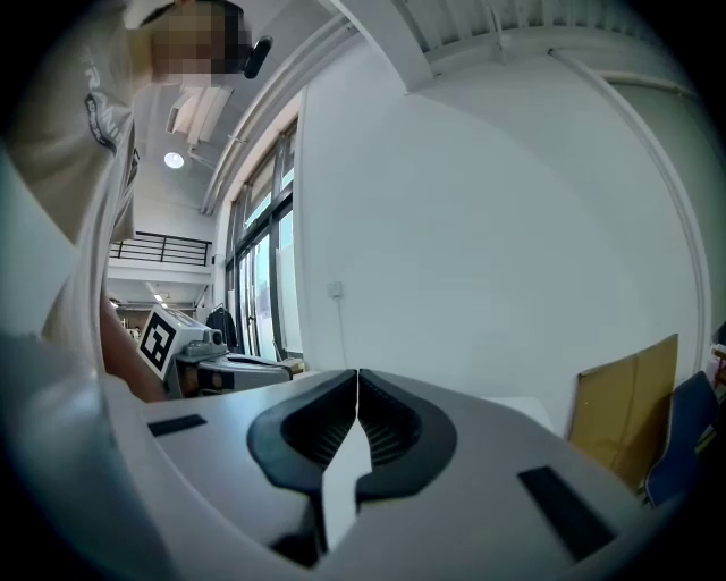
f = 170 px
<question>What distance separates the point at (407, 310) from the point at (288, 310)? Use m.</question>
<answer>I get 1.57 m.</answer>
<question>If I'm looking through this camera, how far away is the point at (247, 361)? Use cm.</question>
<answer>It's about 20 cm away.</answer>
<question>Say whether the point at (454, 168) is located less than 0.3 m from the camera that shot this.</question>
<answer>No</answer>
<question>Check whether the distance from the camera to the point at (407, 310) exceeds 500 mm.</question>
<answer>Yes</answer>
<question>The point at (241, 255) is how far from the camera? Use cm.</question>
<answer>303 cm.</answer>
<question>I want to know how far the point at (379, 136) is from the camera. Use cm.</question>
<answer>It's roughly 83 cm from the lens.</answer>
